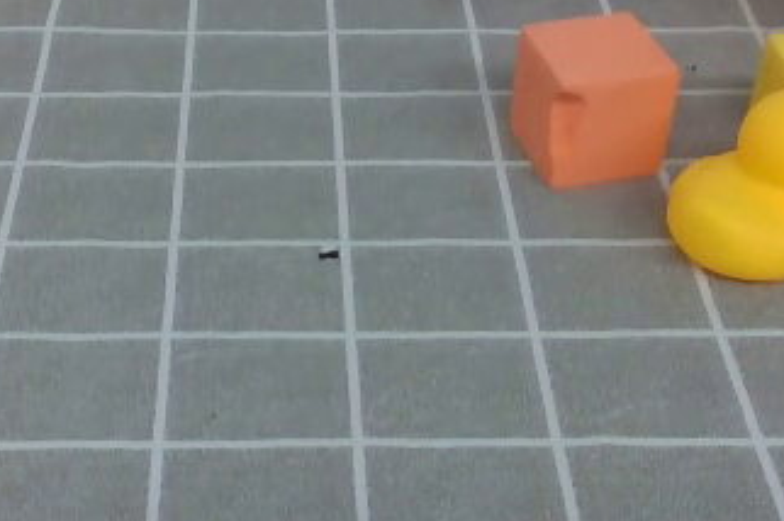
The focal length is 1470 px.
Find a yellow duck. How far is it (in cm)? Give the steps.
Location: (756, 213)
Endpoints: (752, 281), (762, 101)
Size in pixels = sqrt((762 - 752)**2 + (281 - 101)**2) = 180 px
Actual size ~ 5.1 cm
Depth = focal length * actual size / size in pixels = 1470 * 5.1 / 180 = 41.6 cm
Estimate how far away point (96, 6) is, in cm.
53.1
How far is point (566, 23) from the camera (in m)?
0.453
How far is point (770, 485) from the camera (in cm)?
35.7
